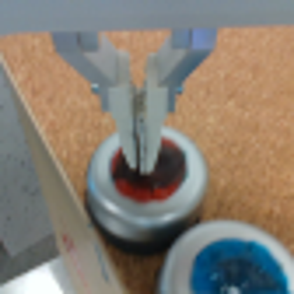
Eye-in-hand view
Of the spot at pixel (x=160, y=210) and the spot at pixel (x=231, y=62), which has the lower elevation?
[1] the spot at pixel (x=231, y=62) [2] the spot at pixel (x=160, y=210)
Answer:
1
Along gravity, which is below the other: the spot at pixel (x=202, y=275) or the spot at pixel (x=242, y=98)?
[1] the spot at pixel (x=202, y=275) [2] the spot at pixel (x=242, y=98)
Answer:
2
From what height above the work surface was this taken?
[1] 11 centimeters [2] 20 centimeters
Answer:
2
